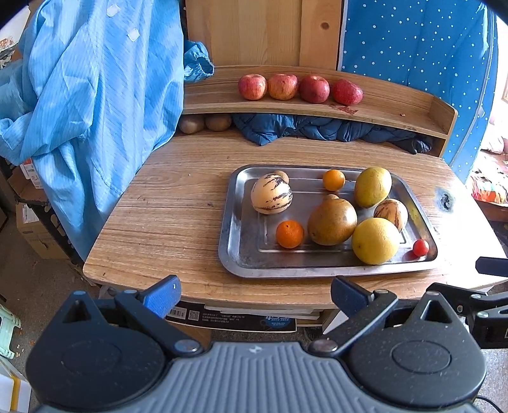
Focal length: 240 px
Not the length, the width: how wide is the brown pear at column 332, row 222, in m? 0.054
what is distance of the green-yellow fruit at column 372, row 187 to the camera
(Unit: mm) 304
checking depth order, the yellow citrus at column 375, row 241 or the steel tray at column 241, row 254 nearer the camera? yellow citrus
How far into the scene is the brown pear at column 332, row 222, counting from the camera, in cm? 25.7
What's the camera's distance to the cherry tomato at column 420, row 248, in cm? 25.8
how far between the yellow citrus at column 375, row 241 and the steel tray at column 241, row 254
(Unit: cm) 15.7
